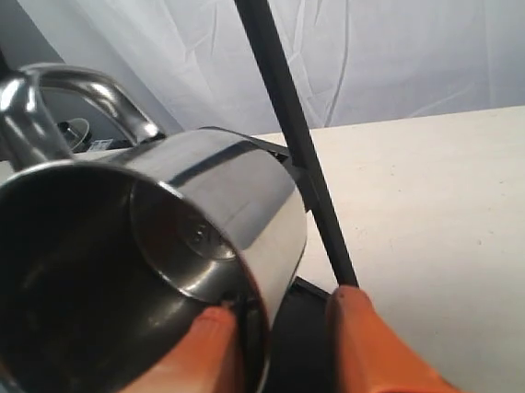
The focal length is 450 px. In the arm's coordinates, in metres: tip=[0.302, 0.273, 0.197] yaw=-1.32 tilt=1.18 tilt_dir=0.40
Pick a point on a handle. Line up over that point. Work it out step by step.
Handle: pixel (83, 88)
Where the gripper would land: below the image
Offset right in the image ≈ -0.053 m
Offset up in the image ≈ 0.063 m
Image right, in the arm's axes = (cos(yaw), sin(yaw)) = (cos(-1.32), sin(-1.32)) = (0.248, -0.969)
Image up, in the arm's axes = (-sin(yaw), cos(yaw)) = (0.969, 0.248)
Move = offset right × image right + offset up × image up = -0.053 × (0.248, -0.969) + 0.063 × (0.969, 0.248) = (0.048, 0.067) m
New position = tip + move = (0.302, 0.273) + (0.048, 0.067) = (0.350, 0.340) m
Length of the move = √(0.048² + 0.067²) = 0.082 m
Lined up to begin with (within 0.02 m)? 0.082 ≥ 0.02, so no
